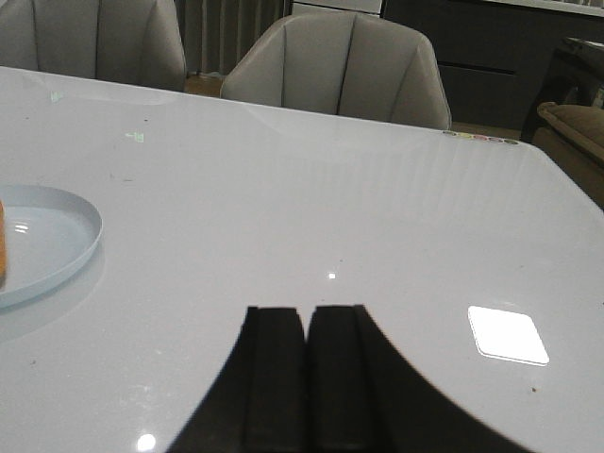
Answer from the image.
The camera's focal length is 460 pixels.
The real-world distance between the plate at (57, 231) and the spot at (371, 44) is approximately 31 inches.
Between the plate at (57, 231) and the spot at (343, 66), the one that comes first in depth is the plate at (57, 231).
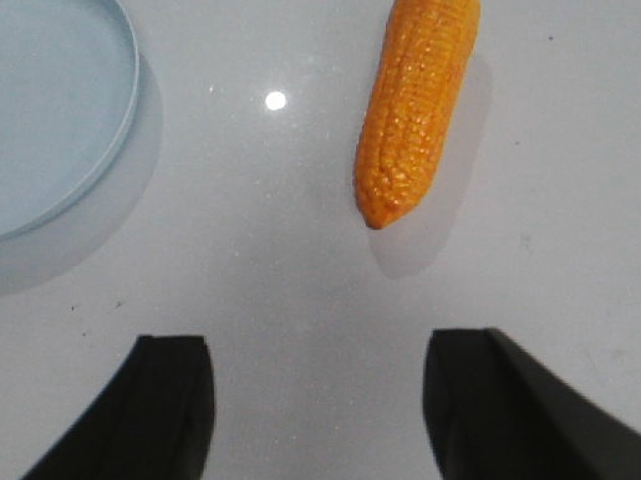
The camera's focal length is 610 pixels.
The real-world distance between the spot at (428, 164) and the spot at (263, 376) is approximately 5 inches.
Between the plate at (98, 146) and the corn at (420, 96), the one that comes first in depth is the corn.
